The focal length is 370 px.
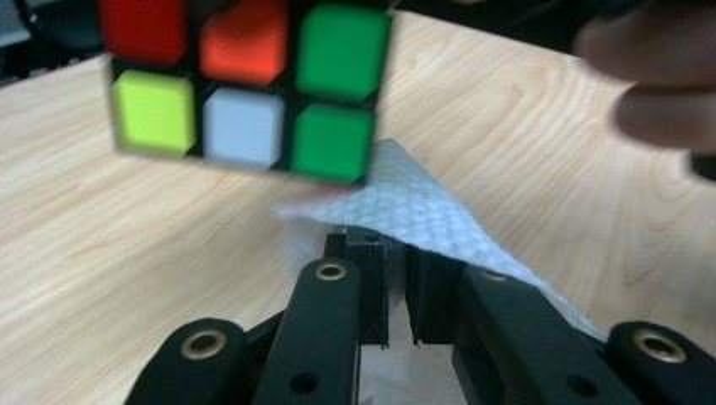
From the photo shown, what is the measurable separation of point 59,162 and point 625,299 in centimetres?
34.5

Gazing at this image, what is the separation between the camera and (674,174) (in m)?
0.229

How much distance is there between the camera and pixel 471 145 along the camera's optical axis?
10.03 inches

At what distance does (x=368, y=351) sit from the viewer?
15.4 centimetres

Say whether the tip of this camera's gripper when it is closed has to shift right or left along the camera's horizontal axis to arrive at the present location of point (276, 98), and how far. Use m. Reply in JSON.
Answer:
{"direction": "left", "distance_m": 0.026}

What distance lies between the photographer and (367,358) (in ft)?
0.499

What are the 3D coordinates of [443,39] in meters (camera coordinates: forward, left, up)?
(0.383, -0.089, 0.172)

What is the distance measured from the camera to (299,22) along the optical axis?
0.066 meters

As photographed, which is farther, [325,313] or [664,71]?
[664,71]

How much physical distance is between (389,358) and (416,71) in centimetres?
26.2

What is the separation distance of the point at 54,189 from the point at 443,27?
386 mm

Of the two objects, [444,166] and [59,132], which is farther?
[59,132]

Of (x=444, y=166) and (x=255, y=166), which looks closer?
(x=255, y=166)

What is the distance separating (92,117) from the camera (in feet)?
0.946

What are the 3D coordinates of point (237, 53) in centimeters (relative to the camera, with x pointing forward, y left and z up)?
(6.9, 2.3, 2.8)

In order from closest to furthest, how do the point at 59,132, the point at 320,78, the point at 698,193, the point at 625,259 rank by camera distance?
the point at 320,78 < the point at 625,259 < the point at 698,193 < the point at 59,132

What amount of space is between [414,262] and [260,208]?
14.9 centimetres

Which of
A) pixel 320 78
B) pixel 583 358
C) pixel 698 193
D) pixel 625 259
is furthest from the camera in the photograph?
pixel 698 193

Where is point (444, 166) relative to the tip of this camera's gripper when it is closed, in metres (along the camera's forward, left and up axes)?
(0.126, -0.047, 0.032)

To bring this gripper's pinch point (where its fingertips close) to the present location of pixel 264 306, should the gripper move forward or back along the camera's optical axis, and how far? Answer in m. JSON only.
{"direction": "forward", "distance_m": 0.057}

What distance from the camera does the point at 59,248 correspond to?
7.70 inches

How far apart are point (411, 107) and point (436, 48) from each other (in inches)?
4.68

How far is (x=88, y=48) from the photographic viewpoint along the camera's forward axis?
32.67 inches

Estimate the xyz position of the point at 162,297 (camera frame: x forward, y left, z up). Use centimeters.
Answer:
(17.4, 9.3, -4.5)

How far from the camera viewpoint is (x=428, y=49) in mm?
366

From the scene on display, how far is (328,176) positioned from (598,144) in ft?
0.808

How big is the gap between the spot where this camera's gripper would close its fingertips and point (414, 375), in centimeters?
7.3
